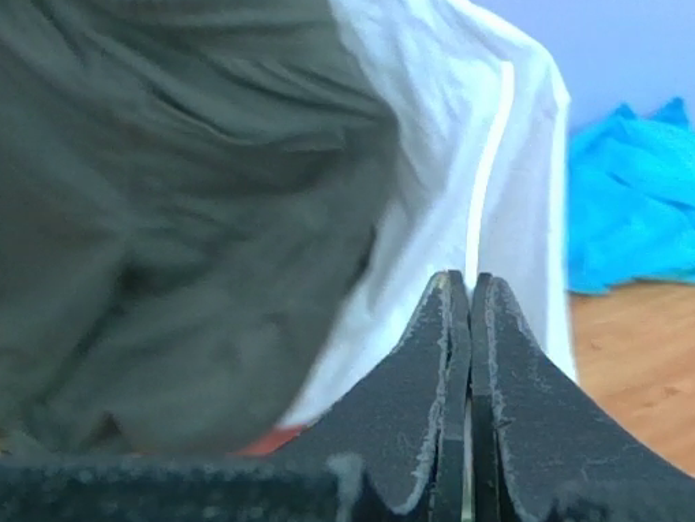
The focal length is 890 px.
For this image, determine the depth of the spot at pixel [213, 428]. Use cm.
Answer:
Approx. 64.3cm
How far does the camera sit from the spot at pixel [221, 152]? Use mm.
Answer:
Approx. 577mm
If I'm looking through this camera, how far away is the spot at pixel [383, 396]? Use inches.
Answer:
Approx. 3.6in
